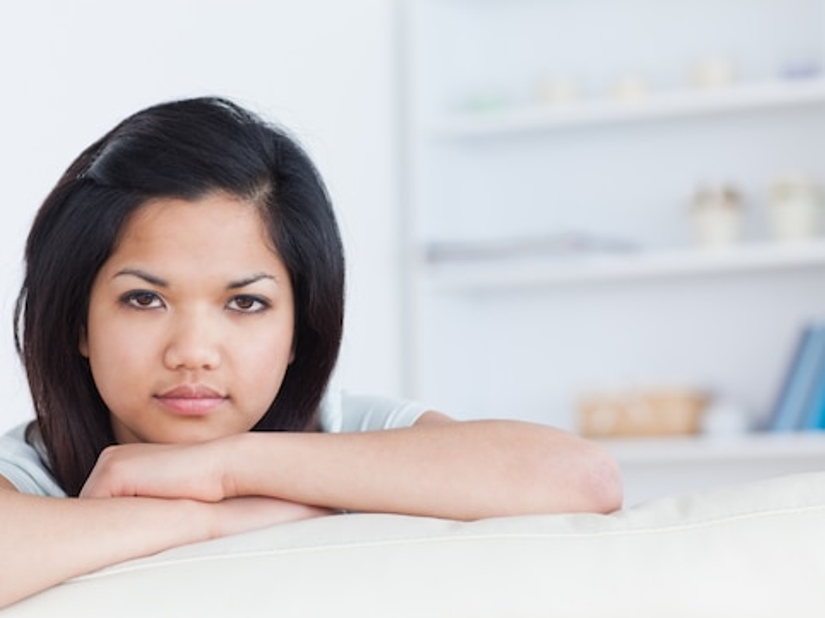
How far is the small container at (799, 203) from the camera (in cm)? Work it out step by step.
Endpoints: (796, 174), (796, 240)
True size ≈ 15.0 cm
Size in pixels = 240 - 174 = 66 px
Focal length ≈ 1630 px
Distance = focal length · true size / size in pixels = 1630 · 15.0 / 66 = 370.5 cm
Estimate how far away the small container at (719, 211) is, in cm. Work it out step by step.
Endpoints: (715, 184), (715, 246)
True size ≈ 14.5 cm
Size in pixels = 246 - 184 = 62 px
Distance = focal length · true size / size in pixels = 1630 · 14.5 / 62 = 381.2 cm
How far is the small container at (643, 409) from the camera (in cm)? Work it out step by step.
Endpoints: (576, 412), (706, 409)
True size ≈ 30.8 cm
Size in pixels = √((706 - 576)² + (412 - 409)²) = 130 px
Distance = focal length · true size / size in pixels = 1630 · 30.8 / 130 = 386.2 cm
